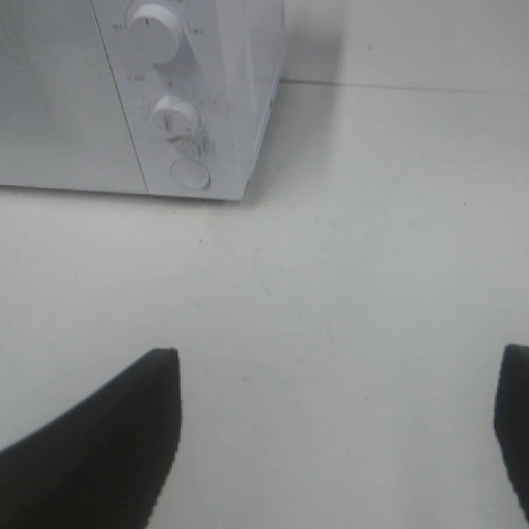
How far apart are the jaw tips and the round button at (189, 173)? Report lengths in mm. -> 433
